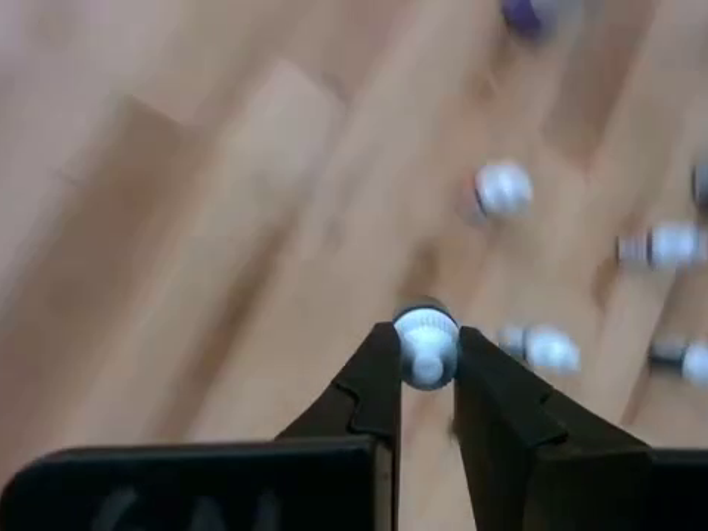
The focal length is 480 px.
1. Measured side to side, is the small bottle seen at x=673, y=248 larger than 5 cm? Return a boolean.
false
